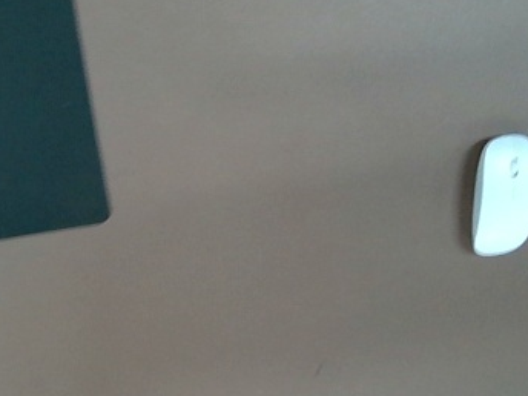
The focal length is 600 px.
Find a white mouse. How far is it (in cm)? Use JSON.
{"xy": [507, 180], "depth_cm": 52.6}
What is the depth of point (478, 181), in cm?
53.1
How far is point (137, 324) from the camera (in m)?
0.546
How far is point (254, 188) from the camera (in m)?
0.522
